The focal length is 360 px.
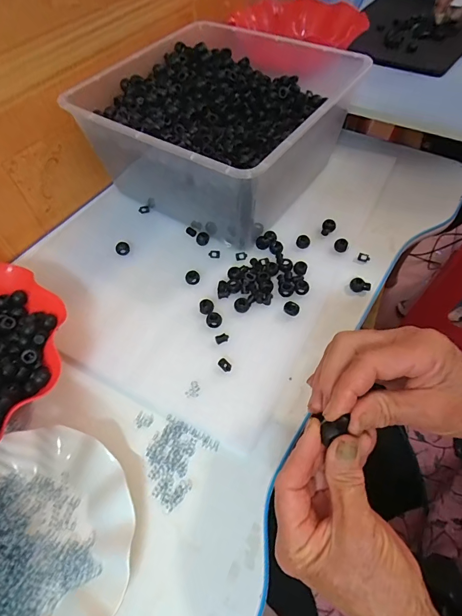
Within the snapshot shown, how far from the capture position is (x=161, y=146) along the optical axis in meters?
0.386

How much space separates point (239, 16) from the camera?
661mm

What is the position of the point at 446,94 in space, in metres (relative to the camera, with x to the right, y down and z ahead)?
(0.352, -0.349, 0.597)

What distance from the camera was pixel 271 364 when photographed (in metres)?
0.395

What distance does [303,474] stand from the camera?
23.7 centimetres

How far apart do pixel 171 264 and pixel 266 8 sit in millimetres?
612

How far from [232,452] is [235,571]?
92 mm

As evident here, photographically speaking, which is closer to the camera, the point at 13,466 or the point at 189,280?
the point at 13,466

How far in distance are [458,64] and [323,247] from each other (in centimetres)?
48.5

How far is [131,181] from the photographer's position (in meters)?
0.510

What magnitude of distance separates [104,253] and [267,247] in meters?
0.219

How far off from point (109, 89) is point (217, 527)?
21.26 inches

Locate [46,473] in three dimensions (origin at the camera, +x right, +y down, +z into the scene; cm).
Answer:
(-17.2, 15.5, 34.0)

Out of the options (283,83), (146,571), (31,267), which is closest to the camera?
(146,571)

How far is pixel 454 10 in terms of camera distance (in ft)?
2.380

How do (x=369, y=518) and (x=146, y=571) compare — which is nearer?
(x=369, y=518)

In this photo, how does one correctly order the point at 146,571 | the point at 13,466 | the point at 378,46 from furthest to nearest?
the point at 378,46 > the point at 13,466 > the point at 146,571

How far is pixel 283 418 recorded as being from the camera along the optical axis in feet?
1.193

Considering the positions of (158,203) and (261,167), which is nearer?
(261,167)

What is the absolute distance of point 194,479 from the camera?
335 mm

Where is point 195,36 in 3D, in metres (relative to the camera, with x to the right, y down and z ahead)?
(-0.058, -0.444, 0.597)

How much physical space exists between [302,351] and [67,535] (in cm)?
27.9

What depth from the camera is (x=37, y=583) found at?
292 millimetres
